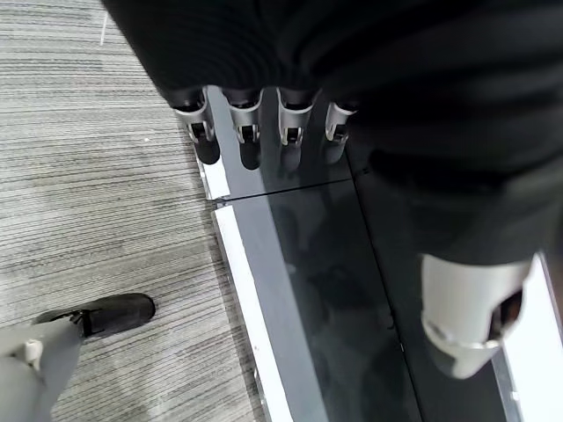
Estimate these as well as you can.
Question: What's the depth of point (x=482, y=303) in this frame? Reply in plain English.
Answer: The camera sees point (x=482, y=303) at a depth of 5.4 centimeters.

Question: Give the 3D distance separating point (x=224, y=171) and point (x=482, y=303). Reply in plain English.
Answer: Point (x=224, y=171) and point (x=482, y=303) sit about 48.7 centimeters from each other.

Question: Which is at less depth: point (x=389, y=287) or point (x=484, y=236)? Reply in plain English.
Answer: Of the two, point (x=389, y=287) and point (x=484, y=236), the one nearest the camera is point (x=484, y=236).

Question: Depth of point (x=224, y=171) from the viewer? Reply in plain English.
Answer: From where the picture was taken, point (x=224, y=171) is about 50.2 centimeters away.

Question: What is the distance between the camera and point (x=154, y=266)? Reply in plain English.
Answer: Looking through the camera, point (x=154, y=266) is about 57.3 centimeters away.

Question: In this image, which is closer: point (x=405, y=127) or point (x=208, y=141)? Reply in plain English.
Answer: Depth-wise, of point (x=405, y=127) and point (x=208, y=141), the nearer is point (x=405, y=127).

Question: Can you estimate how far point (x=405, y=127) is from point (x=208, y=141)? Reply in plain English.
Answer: As the crow flies, point (x=208, y=141) to point (x=405, y=127) is 15.6 centimeters.

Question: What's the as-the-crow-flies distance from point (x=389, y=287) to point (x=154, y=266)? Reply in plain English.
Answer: In the real scene, point (x=389, y=287) and point (x=154, y=266) are separated by 50.9 centimeters, point to point.

